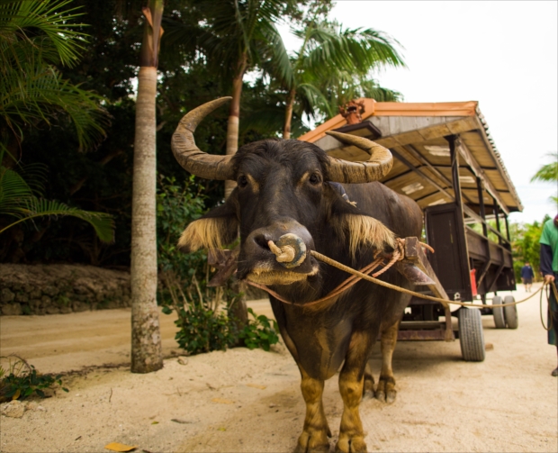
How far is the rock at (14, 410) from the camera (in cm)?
321.7
